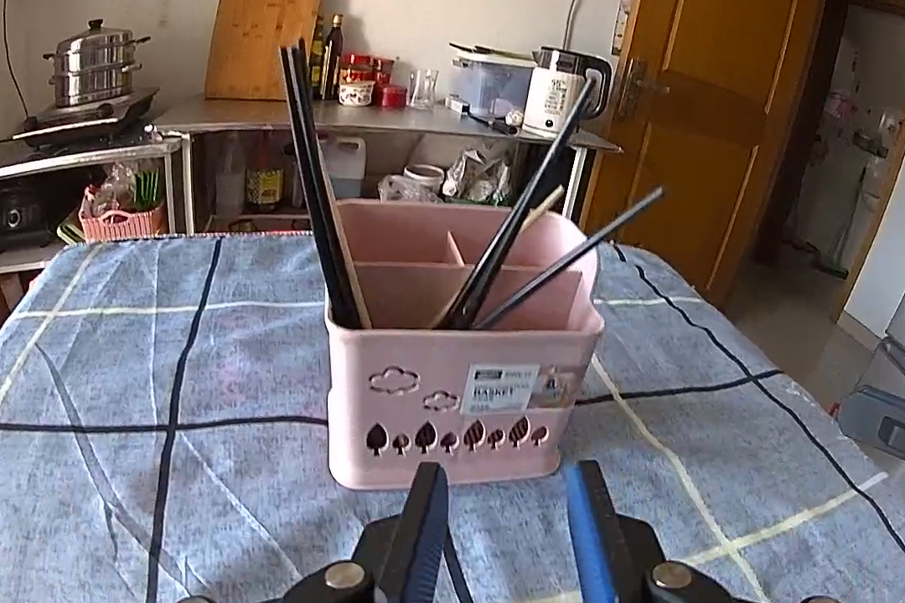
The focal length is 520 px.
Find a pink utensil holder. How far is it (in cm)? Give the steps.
Pixel: (481, 404)
Edge pixels: (329, 344), (596, 344)
Apparent size = 596 - 329 = 267 px
Actual size ≈ 13.7 cm
Depth = focal length · actual size / apparent size = 520 · 13.7 / 267 = 26.7 cm
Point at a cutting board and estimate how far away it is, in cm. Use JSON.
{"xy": [271, 0], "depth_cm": 110.7}
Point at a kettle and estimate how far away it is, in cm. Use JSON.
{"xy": [561, 75], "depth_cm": 116.1}
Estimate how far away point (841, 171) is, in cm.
306.8
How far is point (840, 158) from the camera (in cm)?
301.2
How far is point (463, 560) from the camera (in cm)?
25.8
